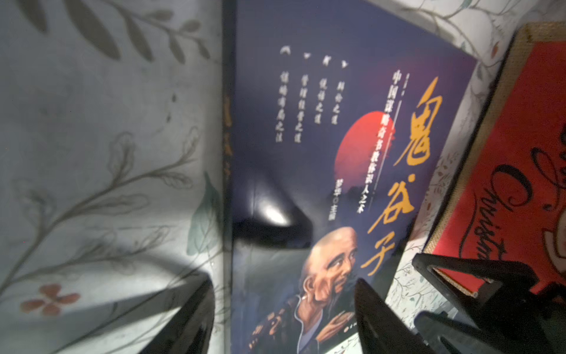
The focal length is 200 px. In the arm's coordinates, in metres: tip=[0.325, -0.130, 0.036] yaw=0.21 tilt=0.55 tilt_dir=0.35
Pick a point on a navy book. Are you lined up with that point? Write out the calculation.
Navy book: pixel (345, 86)
Spot straight below the gripper: (283, 288)
Gap right in the picture ≈ 0.028 m
Gap up in the picture ≈ 0.083 m
Picture right, in the arm's axes = (cos(yaw), sin(yaw)) = (cos(0.21), sin(0.21)) = (0.978, 0.208)
Picture up, in the arm's axes = (-sin(yaw), cos(yaw)) = (-0.208, 0.978)
Move = gap right · picture right + gap up · picture up = 0.028 · (0.978, 0.208) + 0.083 · (-0.208, 0.978) = (0.010, 0.087) m
New position = tip + move = (0.325, -0.130) + (0.010, 0.087) = (0.335, -0.043) m
Distance to move = √(0.010² + 0.087²) = 0.088 m
Lined up (within 0.02 m)? 0.088 ≥ 0.02, so no
